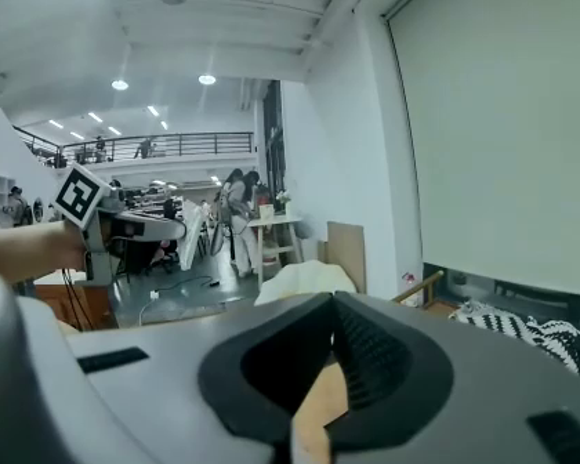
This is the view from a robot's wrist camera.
[request] How far away does the point at (276,75) sit from the point where this was shot?
[reply] 1.97m
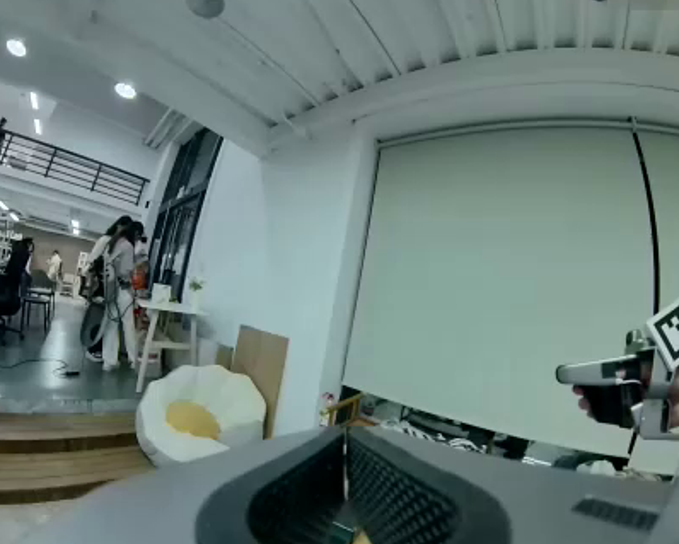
[request] How far away does the point at (335,341) sit from the point where this was shot?
[reply] 1.64m
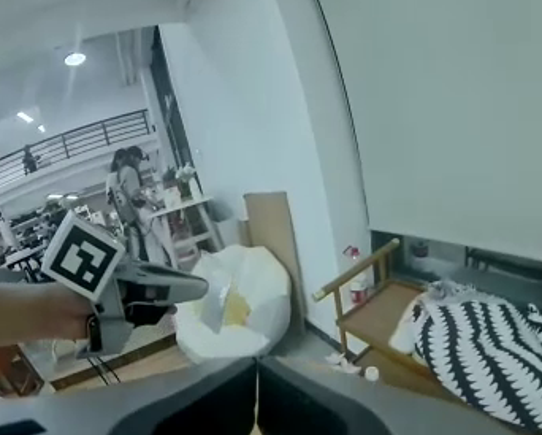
[request] How far away does the point at (179,38) sit from the point where this was shot?
[reply] 2.13m
